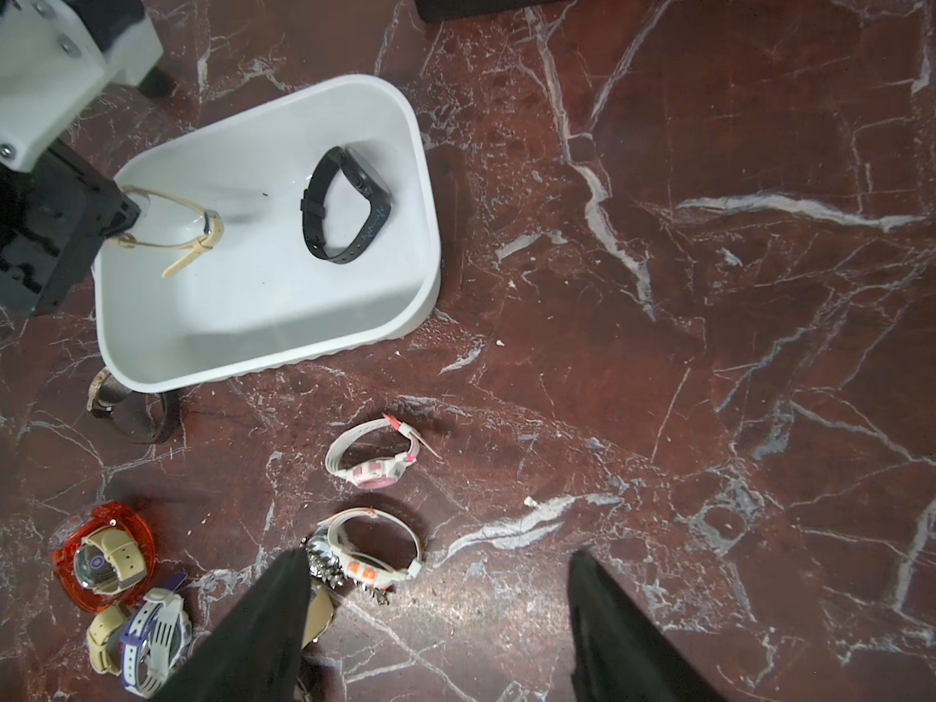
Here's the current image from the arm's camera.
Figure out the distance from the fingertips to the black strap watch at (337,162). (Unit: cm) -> 27.5 cm
